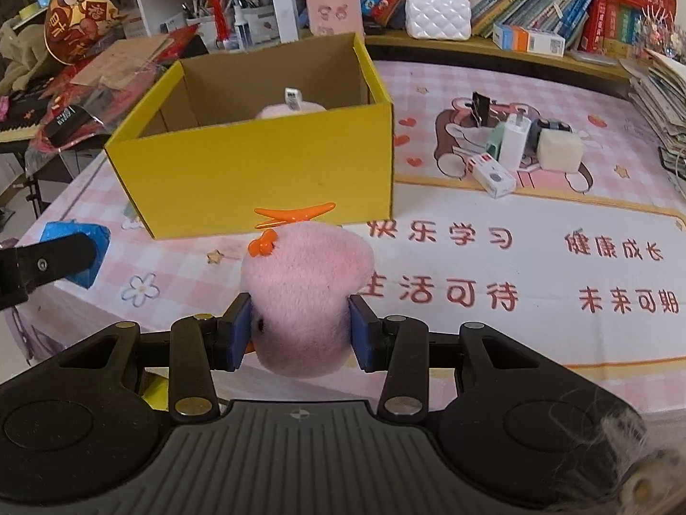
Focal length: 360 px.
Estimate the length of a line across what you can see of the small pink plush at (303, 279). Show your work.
Real size ≈ 6.3 cm
Edge pixels: (277, 373), (320, 222)
Apparent size = √((320 - 277)² + (373 - 222)²) = 157 px
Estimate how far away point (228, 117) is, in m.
0.482
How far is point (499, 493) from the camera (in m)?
0.033
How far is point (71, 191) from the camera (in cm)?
45.4
